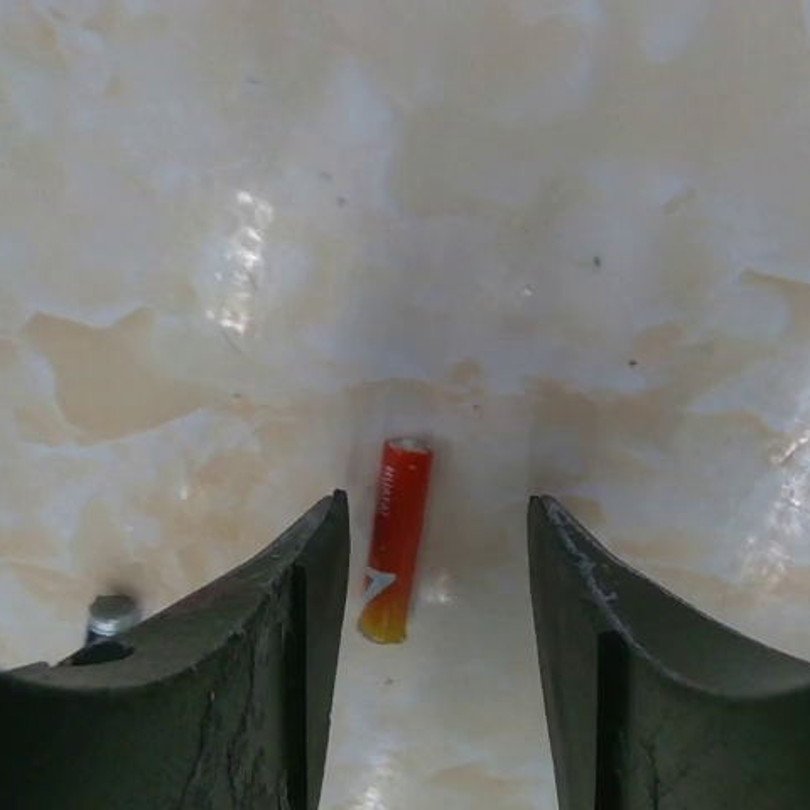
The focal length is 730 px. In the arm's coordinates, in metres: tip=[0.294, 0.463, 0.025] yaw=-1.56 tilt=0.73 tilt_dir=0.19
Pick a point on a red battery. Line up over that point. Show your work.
Red battery: pixel (390, 577)
Where the gripper would land: (443, 503)
Gap right in the image ≈ -0.010 m
Gap up in the image ≈ -0.014 m
Image right, in the arm's axes = (cos(yaw), sin(yaw)) = (cos(-1.56), sin(-1.56)) = (0.011, -1.000)
Image up, in the arm's axes = (-sin(yaw), cos(yaw)) = (1.000, 0.011)
Move = gap right · image right + gap up · image up = -0.010 · (0.011, -1.000) + (-0.014) · (1.000, 0.011) = (-0.014, 0.010) m
New position = tip + move = (0.294, 0.463) + (-0.014, 0.010) = (0.280, 0.473) m
Distance to move = √((-0.014)² + 0.010²) = 0.017 m
Lined up already (within 0.02 m)? 0.017 < 0.02, so yes
